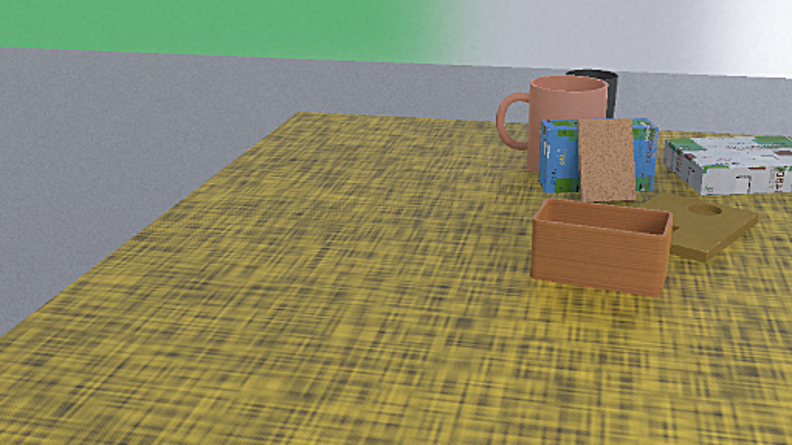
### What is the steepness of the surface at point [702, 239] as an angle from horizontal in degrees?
0 degrees.

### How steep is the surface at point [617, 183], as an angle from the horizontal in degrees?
65 degrees.

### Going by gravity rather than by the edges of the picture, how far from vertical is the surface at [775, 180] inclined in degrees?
0 degrees.

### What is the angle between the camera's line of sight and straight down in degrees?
69 degrees.

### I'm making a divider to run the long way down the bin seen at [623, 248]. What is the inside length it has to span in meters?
0.102 m.

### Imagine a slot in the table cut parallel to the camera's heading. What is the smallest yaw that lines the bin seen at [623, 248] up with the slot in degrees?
69 degrees.

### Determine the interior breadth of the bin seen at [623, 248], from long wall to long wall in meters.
0.054 m.

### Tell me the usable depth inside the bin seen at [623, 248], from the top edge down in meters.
0.049 m.

